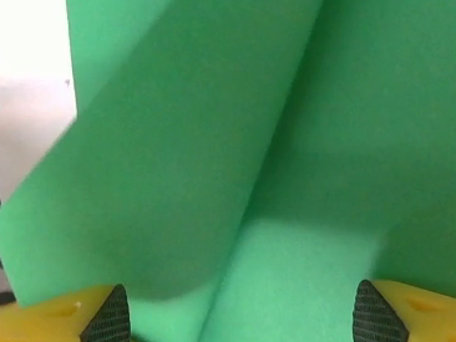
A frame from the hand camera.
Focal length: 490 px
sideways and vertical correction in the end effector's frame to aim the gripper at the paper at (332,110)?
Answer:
right by 1.7 cm and up by 3.4 cm
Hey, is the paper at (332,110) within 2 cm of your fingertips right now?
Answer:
no
